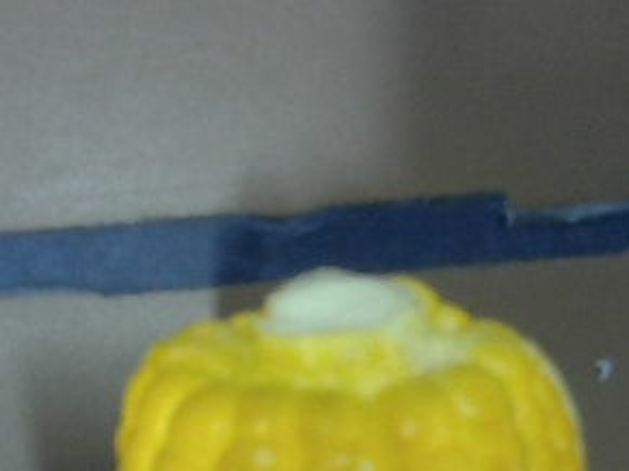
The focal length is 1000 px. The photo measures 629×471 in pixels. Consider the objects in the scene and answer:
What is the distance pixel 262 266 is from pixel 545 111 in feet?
0.149

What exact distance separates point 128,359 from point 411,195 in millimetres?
48

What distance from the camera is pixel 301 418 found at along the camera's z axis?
0.326 ft

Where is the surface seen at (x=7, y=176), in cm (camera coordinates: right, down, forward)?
(-4.4, -0.8, 14.3)

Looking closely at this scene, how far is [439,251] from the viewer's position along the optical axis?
0.147 meters

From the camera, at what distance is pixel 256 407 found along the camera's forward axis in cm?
10.1

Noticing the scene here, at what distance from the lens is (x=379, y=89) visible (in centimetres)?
14.2

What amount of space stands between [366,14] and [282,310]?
1.87 inches

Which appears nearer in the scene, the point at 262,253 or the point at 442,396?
the point at 442,396

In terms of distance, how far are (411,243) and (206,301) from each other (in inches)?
1.23

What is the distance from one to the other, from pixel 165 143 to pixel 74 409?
4.3 cm

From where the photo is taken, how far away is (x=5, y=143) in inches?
5.58

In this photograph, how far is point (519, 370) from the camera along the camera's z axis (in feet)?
0.353

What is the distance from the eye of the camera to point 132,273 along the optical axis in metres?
0.146

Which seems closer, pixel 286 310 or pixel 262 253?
pixel 286 310

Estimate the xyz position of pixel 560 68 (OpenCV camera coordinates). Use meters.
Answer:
(0.034, -0.023, 0.142)

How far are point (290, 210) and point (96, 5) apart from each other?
3.8cm

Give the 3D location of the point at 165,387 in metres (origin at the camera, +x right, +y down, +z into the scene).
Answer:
(-0.017, 0.017, 0.110)

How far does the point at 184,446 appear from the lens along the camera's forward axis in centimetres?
10.1

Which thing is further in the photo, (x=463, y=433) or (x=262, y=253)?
(x=262, y=253)

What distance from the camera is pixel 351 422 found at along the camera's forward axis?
0.099 m
